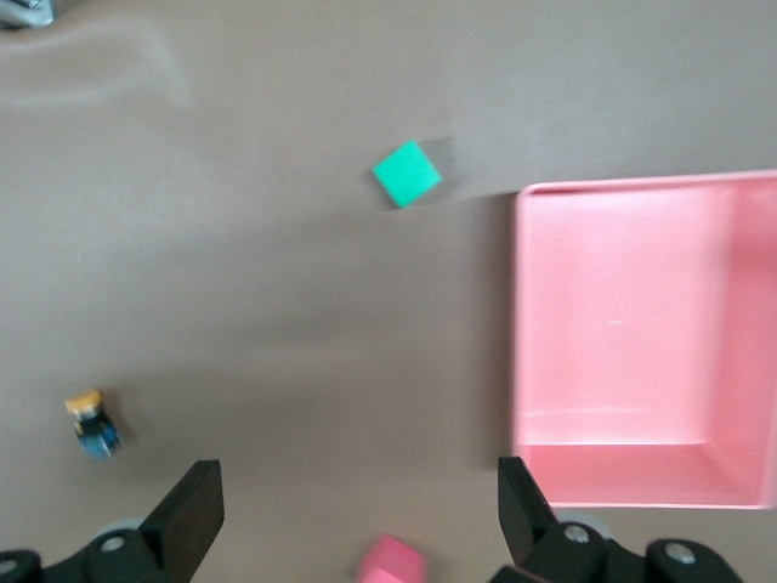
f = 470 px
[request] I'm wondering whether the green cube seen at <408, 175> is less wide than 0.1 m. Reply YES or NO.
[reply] YES
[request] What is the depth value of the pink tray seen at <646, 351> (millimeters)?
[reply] Depth: 528 mm.
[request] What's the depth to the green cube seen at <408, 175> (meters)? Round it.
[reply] Around 0.46 m.
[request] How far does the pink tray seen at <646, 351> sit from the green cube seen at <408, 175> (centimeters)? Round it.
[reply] Roughly 33 cm.
